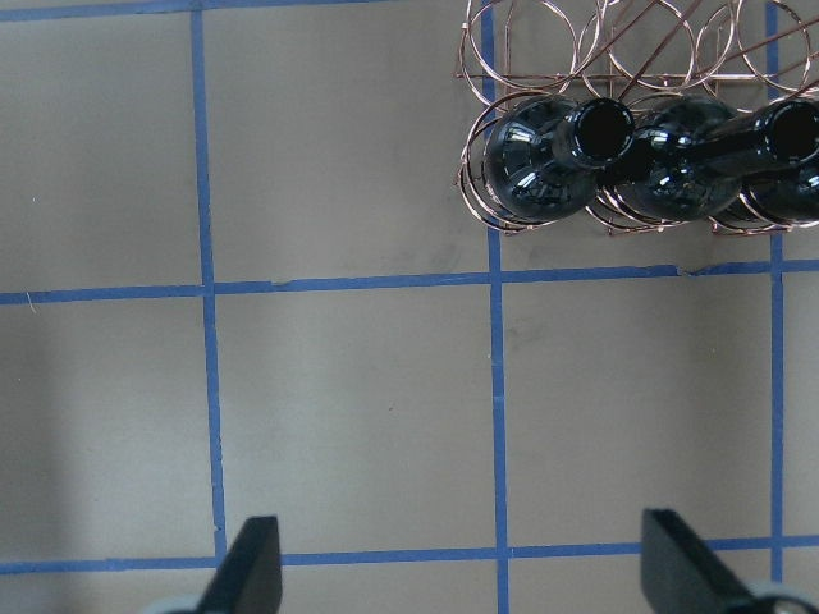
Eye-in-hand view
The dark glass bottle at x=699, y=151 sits 313 millimetres from the camera.
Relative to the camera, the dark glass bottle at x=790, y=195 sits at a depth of 353 millimetres.
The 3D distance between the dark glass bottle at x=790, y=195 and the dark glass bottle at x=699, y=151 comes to 86 millimetres.
